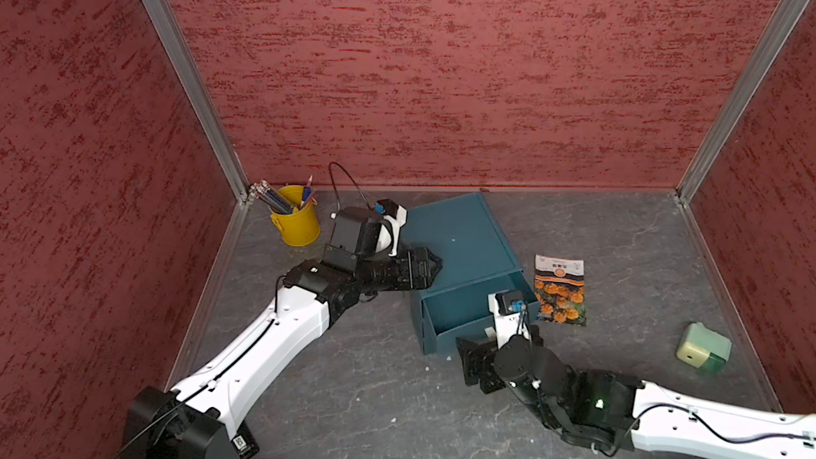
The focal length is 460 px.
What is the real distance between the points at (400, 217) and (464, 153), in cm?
47.0
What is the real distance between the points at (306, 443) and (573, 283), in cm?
64.2
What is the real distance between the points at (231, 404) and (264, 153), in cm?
86.8
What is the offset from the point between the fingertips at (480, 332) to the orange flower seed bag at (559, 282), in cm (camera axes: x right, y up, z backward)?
20.3, 5.1, -30.0
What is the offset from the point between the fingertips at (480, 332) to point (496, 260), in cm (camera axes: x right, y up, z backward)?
3.2, 11.4, -6.5
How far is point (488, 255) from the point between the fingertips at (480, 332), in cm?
13.9
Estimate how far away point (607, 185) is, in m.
1.27
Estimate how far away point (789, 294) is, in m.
0.91
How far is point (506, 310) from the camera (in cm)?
63.8
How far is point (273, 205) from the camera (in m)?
1.03
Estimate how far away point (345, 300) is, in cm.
59.6
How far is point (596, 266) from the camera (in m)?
1.09
